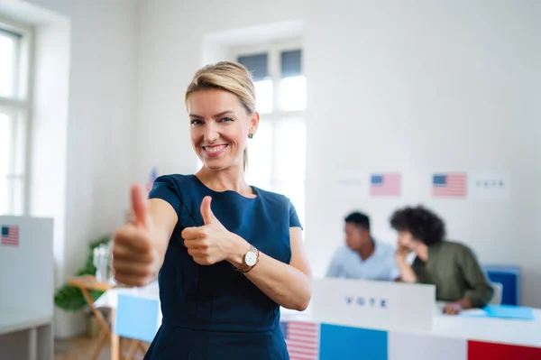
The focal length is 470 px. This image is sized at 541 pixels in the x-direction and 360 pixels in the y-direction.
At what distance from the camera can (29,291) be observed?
257 centimetres

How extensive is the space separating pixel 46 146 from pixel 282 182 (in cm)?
283

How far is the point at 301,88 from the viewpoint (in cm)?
596

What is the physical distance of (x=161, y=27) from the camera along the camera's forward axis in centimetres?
645

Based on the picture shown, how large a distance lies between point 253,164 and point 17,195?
111 inches

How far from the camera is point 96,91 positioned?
5801 millimetres

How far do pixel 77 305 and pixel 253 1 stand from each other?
13.5 ft

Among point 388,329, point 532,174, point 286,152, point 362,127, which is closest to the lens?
point 388,329

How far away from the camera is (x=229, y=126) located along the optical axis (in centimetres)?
100

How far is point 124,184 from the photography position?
6.33 m

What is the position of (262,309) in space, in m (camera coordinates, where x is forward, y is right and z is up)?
(0.98, -0.02, -0.27)

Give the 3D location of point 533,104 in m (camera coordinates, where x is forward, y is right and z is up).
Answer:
(4.37, 2.44, 0.70)

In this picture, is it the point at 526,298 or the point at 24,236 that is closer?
the point at 24,236

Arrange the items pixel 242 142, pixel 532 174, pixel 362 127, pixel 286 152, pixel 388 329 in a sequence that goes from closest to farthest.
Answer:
pixel 242 142, pixel 388 329, pixel 532 174, pixel 362 127, pixel 286 152

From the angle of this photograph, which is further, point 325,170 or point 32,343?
point 325,170

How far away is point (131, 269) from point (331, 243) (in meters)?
4.58

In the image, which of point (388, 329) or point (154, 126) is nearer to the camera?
point (388, 329)

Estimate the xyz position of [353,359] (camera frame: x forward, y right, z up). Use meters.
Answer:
(2.37, 0.42, -0.90)

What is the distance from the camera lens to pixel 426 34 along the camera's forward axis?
4836mm

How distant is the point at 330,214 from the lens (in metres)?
5.24

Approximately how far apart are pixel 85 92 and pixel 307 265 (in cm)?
526

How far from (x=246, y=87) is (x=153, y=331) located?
226 centimetres

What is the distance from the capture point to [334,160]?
5242mm
